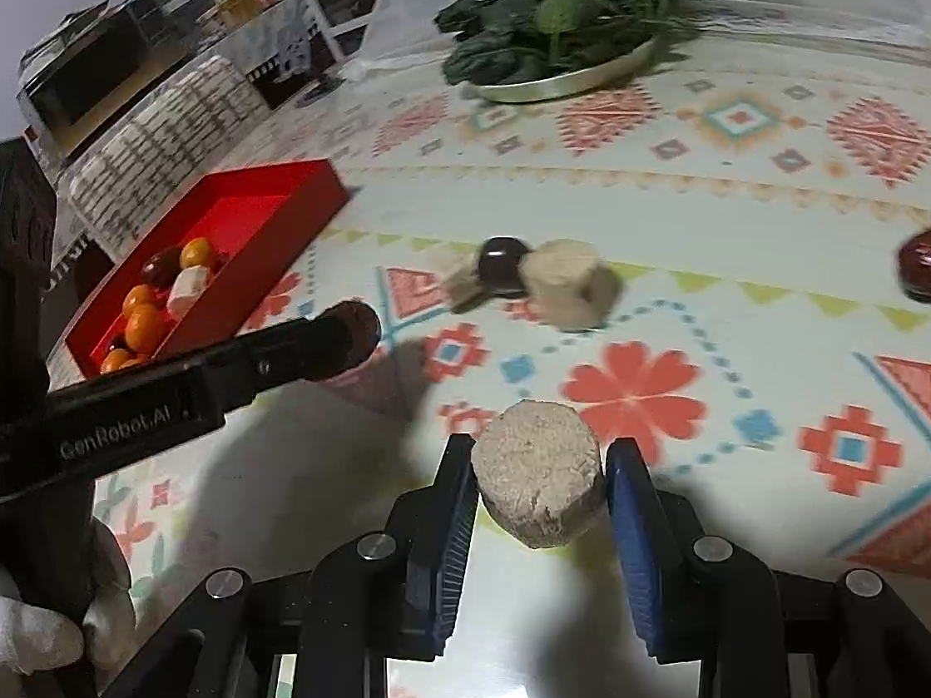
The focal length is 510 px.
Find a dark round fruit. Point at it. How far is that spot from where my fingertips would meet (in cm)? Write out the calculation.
Where the fingertips would meet: at (541, 457), depth ≈ 12.9 cm
Dark round fruit: at (501, 255), depth ≈ 22.1 cm
Ahead = object depth - fingertip depth = 22.1 - 12.9 = 9.2 cm
Right of the fingertips ≈ -1.7 cm
Down from the fingertips ≈ -6.3 cm
Distance = sqrt(ahead^2 + right^2 + down^2) = sqrt(9.2^2 + (-1.7)^2 + (-6.3)^2) = 11.3 cm
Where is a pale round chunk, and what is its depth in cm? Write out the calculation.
Pixel: (537, 457)
Edges: (499, 416), (583, 530)
Size in pixels = sqrt((583 - 499)^2 + (530 - 416)^2) = 142 px
Physical size ≈ 3.3 cm
Distance from the camera = focal length * physical size / size in pixels = 510 * 3.3 / 142 = 11.9 cm
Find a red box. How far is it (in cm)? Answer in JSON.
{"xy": [302, 191], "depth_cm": 31.8}
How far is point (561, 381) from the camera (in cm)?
19.8
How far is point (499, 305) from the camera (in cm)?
23.6
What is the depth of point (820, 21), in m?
0.32
